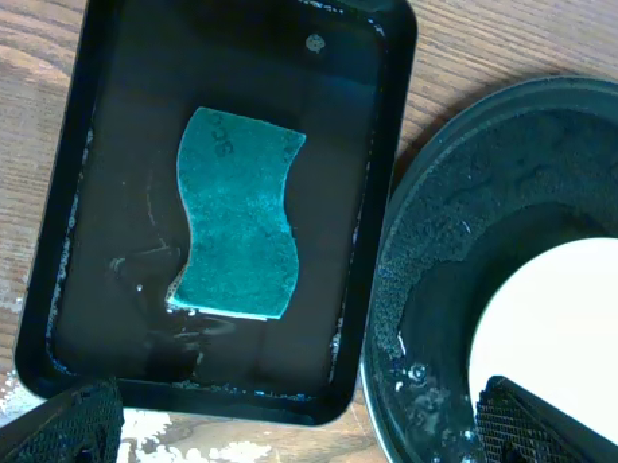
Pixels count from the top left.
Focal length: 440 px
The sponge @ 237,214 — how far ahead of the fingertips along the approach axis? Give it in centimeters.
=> Roughly 17.3 centimeters ahead of the tips.
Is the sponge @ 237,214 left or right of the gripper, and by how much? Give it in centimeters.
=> 3.7 centimeters left, more or less.
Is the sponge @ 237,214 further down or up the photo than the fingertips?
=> The sponge @ 237,214 is further up in the photo.
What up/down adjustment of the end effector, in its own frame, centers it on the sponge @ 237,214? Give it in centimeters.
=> Move the gripper 2.8 centimeters down.
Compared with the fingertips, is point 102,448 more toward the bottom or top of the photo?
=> Point 102,448 is closer to the bottom edge than the fingertips.
